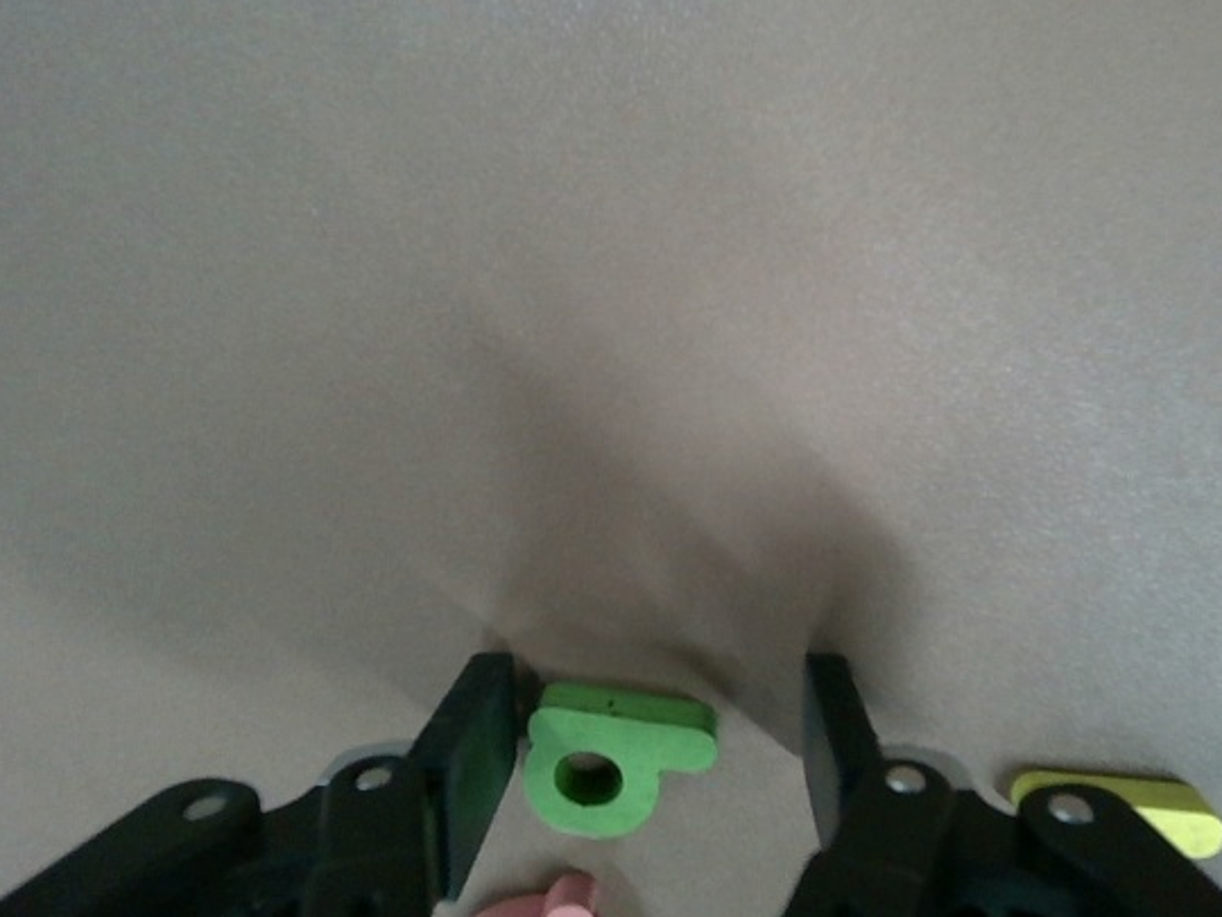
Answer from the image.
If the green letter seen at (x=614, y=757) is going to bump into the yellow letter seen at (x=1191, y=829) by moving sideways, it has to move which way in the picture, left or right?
Right.
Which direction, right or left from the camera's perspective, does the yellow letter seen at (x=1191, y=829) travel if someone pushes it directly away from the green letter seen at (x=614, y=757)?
Right.
